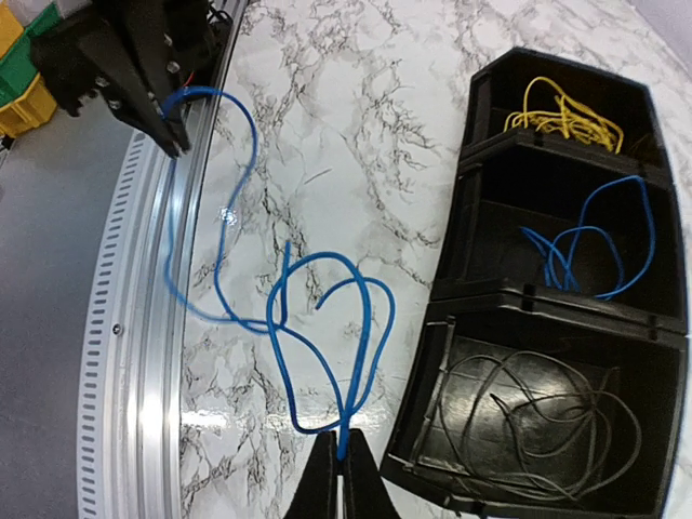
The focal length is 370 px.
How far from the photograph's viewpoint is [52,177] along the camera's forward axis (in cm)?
43.7

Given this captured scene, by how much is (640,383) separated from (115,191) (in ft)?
1.776

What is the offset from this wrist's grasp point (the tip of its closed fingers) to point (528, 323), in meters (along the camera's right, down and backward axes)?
(0.113, -0.012, -0.106)

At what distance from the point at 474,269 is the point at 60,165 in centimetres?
56.9

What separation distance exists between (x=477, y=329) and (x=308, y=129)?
259 mm

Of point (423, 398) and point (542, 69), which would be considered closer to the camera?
point (423, 398)

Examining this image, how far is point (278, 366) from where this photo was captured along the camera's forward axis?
0.276m

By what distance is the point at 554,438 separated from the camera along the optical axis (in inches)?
8.43

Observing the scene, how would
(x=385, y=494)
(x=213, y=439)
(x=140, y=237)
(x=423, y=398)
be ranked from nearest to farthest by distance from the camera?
(x=385, y=494)
(x=423, y=398)
(x=213, y=439)
(x=140, y=237)

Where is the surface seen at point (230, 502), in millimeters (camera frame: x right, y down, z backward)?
(-81, 187, -235)

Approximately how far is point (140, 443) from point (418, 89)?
44.6 cm

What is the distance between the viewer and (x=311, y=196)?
1.101 feet

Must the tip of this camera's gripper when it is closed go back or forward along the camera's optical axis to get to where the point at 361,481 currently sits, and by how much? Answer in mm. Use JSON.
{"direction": "back", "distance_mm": 26}

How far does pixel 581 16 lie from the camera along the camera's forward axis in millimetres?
412

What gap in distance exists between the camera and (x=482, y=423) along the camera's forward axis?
0.756ft

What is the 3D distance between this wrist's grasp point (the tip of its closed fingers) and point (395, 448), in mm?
135

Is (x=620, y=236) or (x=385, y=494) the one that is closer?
(x=385, y=494)

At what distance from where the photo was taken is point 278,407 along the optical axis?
0.262 m

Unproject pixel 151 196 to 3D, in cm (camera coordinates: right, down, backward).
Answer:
(-20.4, -6.6, -37.4)

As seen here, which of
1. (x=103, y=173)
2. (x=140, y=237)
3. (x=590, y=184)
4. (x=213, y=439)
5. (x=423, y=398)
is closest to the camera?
(x=423, y=398)

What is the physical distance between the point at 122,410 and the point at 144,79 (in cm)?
28.0

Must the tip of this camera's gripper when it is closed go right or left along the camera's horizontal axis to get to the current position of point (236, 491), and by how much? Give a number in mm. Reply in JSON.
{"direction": "left", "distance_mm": 78}

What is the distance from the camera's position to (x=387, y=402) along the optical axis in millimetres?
252

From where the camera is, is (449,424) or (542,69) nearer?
(449,424)

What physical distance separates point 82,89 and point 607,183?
1.164 feet

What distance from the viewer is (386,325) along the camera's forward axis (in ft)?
0.906

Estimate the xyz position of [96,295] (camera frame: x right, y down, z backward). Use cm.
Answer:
(-25.1, 4.1, -33.4)
